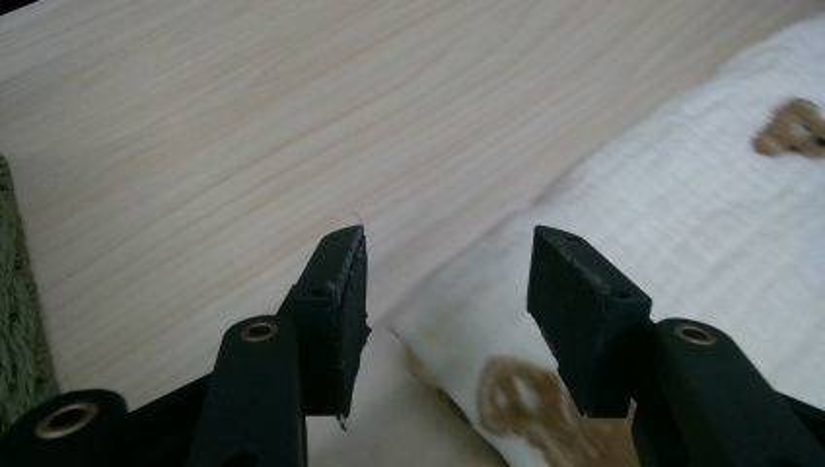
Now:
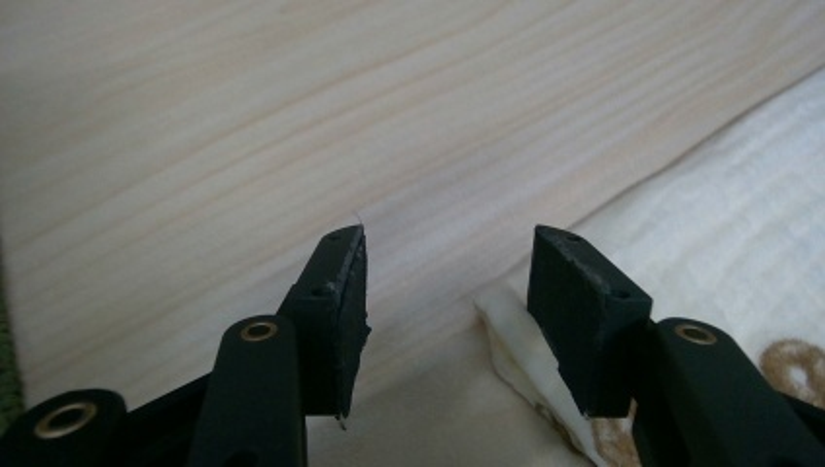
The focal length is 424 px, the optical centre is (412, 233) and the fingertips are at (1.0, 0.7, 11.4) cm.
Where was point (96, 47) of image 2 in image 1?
[103, 128]
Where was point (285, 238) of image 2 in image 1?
[265, 260]
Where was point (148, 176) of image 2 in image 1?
[148, 226]
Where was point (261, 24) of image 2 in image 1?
[235, 98]
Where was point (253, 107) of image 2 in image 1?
[231, 165]
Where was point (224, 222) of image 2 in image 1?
[212, 256]
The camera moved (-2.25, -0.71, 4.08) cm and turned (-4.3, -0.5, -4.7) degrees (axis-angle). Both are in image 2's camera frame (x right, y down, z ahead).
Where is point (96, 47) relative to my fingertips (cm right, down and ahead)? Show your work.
Same point in image 1: (103, 128)
Lens distortion: small
Corrected for the turn = (103, 128) rotated by (4.3, 0.5, 4.7) degrees = (112, 69)
Disparity in y = 69 - 47 = 22 px
Pixels from centre = 69 - 233 = -164 px
Depth = (focal length * move down - pixels from centre * move ahead) / disparity = (424 * (-0.71) - (-164) * 4.08) / 22 = (-301.04 - (-669.12)) / 22 = 368.08 / 22 = 16.7 cm
Right of the camera: about -12.6 cm
Down from the camera: about -7.4 cm
From the fingertips = (right, down, depth) - fingertips = (-12.6, -7.4, 16.7) - (1.0, 0.7, 11.4) = (-13.6, -8.1, 5.3) cm
Would closing now pinch that exact spot? no
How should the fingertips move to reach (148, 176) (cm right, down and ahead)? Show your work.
Same point in image 1: (148, 226)
Lens distortion: small
Corrected for the turn = (148, 226) rotated by (4.3, 0.5, 4.7) degrees = (154, 173)
Disparity in x = 154 - 148 = 6 px, too small to triangulate
Depth by eye: about 14.8 cm
Right of the camera = (x - centre x) * depth / focal length = (148 - 412) * 14.8 / 424 = -9.2 cm
Down from the camera = (y - centre y) * depth / focal length = (176 - 233) * 14.8 / 424 = -2.0 cm
From the fingertips = (right, down, depth) - fingertips = (-9.2, -2.0, 14.8) - (1.0, 0.7, 11.4) = (-10.2, -2.7, 3.4) cm
Would closing now pinch that exact spot? no
